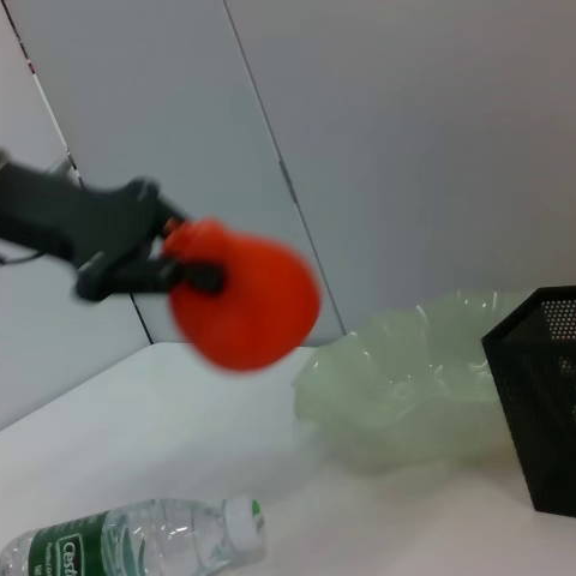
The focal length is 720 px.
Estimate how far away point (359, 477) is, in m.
0.525
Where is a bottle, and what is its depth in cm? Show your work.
Pixel: (153, 537)
Endpoints: (11, 542), (263, 535)
Apparent size = sqrt((263 - 11)^2 + (542 - 535)^2) = 252 px
Physical size ≈ 17.2 cm
Depth = focal length * physical size / apparent size = 720 * 17.2 / 252 = 49.1 cm
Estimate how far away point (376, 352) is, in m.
0.637
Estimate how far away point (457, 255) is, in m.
0.635
